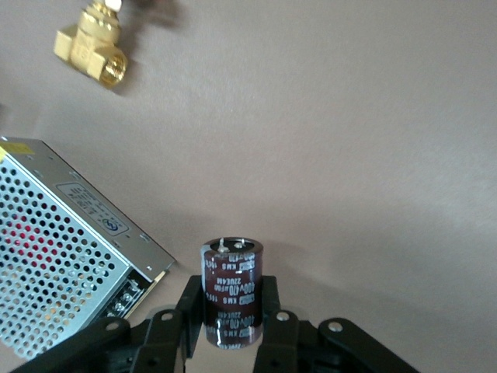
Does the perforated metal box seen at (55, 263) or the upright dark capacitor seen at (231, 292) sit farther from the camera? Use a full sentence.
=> From the camera's viewpoint, the farther of the perforated metal box seen at (55, 263) and the upright dark capacitor seen at (231, 292) is the perforated metal box.
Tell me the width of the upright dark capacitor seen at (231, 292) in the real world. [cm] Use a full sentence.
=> The breadth of the upright dark capacitor seen at (231, 292) is about 2.7 cm.
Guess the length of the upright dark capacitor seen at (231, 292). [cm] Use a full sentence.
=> The actual length of the upright dark capacitor seen at (231, 292) is close to 5.2 cm.
